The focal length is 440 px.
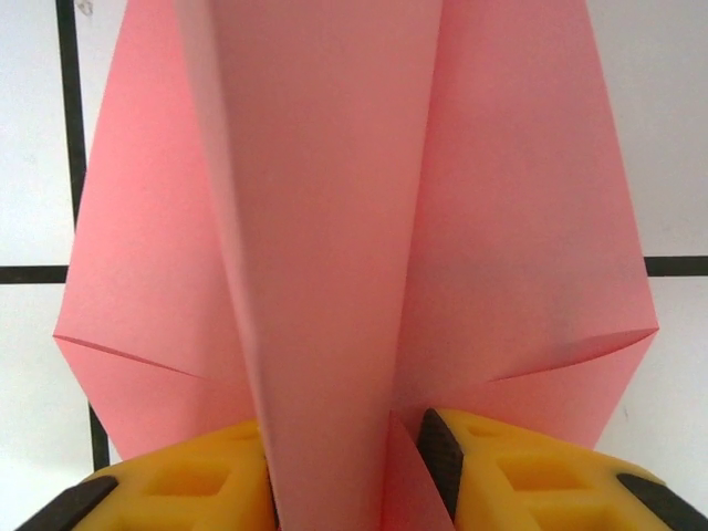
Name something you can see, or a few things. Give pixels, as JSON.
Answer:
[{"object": "paper plane", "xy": [332, 198]}]

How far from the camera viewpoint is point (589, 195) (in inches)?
3.20

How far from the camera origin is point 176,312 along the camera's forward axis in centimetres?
9.0

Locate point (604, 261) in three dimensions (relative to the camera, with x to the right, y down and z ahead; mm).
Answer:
(48, -2, 82)

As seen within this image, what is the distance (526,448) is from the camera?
0.070 metres

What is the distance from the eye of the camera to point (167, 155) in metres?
0.087

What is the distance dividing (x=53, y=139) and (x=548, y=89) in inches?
3.92

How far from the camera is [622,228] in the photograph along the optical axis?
0.082 metres

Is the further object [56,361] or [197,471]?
[56,361]

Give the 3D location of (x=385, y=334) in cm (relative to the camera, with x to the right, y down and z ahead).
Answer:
(0.5, 1.1, 7.3)

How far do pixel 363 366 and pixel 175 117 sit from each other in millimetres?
61

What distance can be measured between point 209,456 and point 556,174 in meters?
0.079

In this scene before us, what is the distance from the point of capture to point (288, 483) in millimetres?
68

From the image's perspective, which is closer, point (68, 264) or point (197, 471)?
point (197, 471)

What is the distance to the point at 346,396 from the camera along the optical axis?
69 mm

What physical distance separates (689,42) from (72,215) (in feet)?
0.415

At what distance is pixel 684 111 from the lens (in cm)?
8.2
